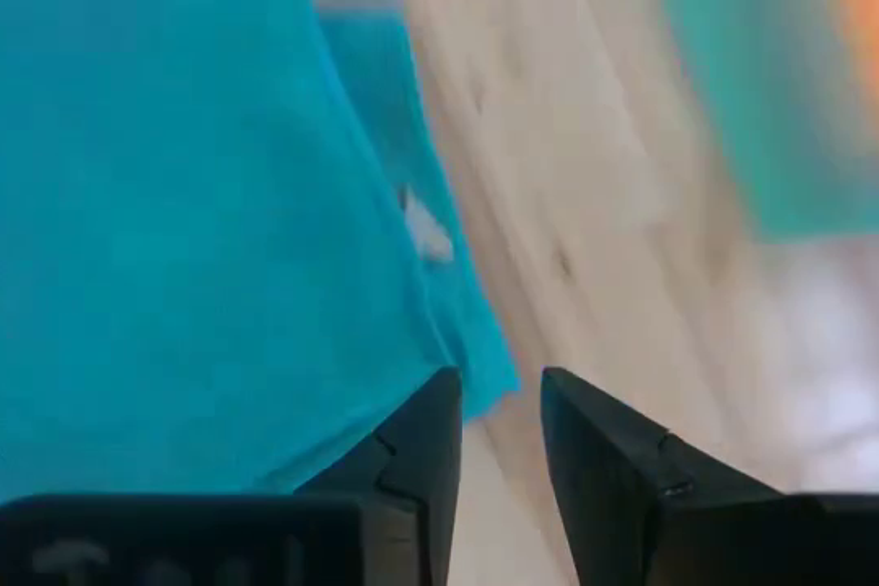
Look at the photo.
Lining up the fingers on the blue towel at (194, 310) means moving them 8.1cm left and 0.1cm up.
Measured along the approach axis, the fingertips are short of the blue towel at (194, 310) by 3.9cm.
